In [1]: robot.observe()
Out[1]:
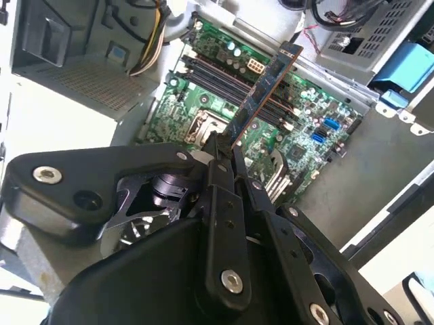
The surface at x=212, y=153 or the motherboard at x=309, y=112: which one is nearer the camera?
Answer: the surface at x=212, y=153
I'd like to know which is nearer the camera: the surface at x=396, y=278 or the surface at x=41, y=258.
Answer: the surface at x=41, y=258
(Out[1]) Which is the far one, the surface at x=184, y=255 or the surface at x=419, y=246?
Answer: the surface at x=419, y=246
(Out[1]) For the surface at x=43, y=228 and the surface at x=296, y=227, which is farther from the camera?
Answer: the surface at x=296, y=227
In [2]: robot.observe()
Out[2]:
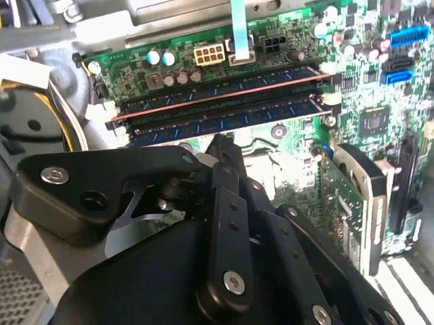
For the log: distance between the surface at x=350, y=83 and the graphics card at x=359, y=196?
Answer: 8.2 centimetres
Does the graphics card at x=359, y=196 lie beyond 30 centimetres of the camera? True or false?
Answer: false
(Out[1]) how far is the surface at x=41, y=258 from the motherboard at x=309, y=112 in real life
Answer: 33.1 centimetres
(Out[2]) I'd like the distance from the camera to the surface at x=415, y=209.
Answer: 23.8 centimetres
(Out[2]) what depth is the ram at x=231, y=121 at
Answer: 17.7 centimetres
